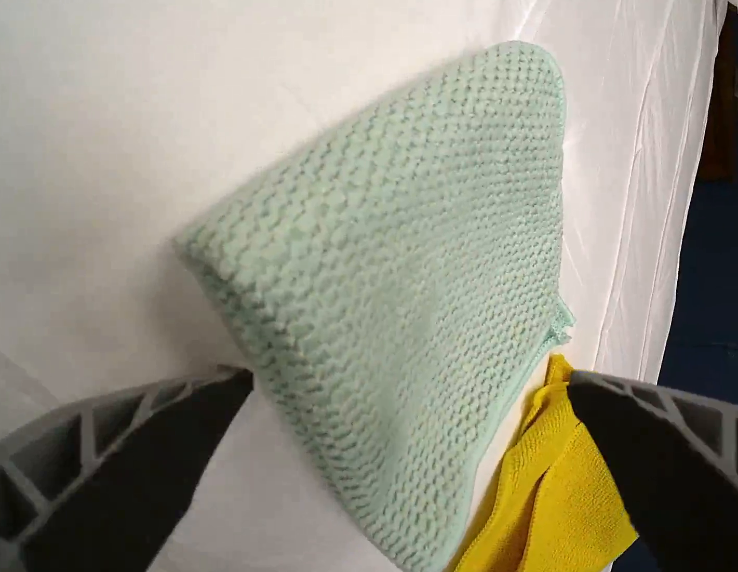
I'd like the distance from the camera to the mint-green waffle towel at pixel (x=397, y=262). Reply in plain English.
Around 5.8 inches.
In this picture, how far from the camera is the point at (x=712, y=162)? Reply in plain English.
67.9 inches, roughly.
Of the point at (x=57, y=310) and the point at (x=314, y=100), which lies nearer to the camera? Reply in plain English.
the point at (x=57, y=310)
